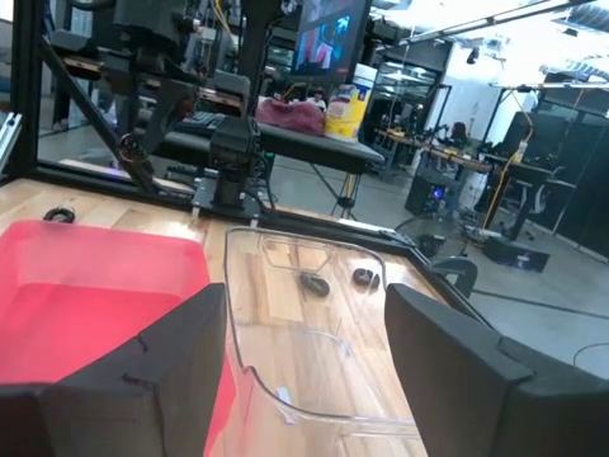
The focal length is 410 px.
In camera coordinates, the spot at (378, 193) has a depth of 16.5 feet.
Judging by eye, the spot at (112, 197) is 2.3 feet from the camera.
The segment joining the spot at (112, 197) and the spot at (316, 19) has a length of 2.7 feet.
The camera's distance to the spot at (316, 19) comes out to 3.9 feet.
